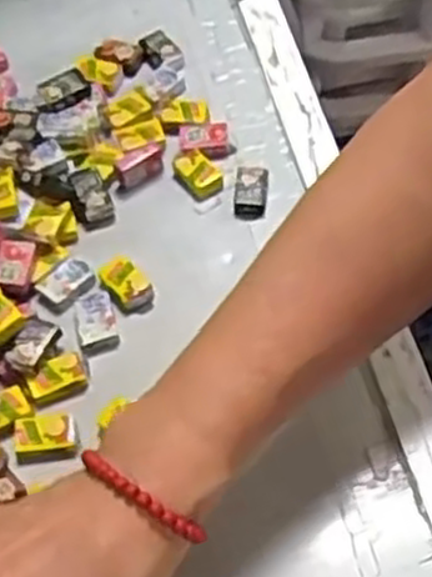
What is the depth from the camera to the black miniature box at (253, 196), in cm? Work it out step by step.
Opposite edges: (252, 166), (249, 220)
True span parallel to the image plane ~ 2.8 cm
Apparent span = sqrt((252 - 249)**2 + (220 - 166)**2) = 54 px
Focal length ~ 890 px
Depth = focal length * true span / apparent span = 890 * 2.8 / 54 = 46.1 cm
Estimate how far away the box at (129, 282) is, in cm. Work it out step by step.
Opposite edges: (109, 262), (146, 311)
True span parallel to the image plane ~ 3.0 cm
Apparent span = sqrt((146 - 109)**2 + (311 - 262)**2) = 61 px
Depth = focal length * true span / apparent span = 890 * 3.0 / 61 = 43.8 cm
